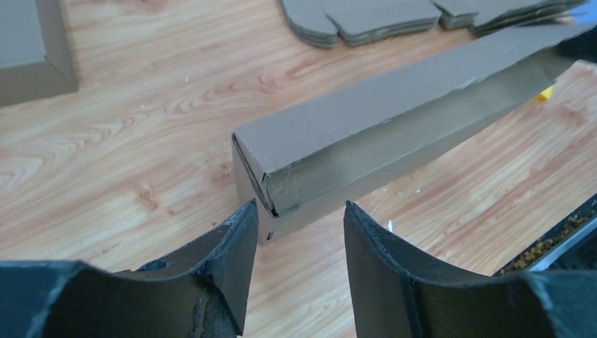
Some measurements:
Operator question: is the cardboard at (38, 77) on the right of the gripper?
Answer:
No
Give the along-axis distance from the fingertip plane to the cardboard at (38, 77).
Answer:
~199 mm
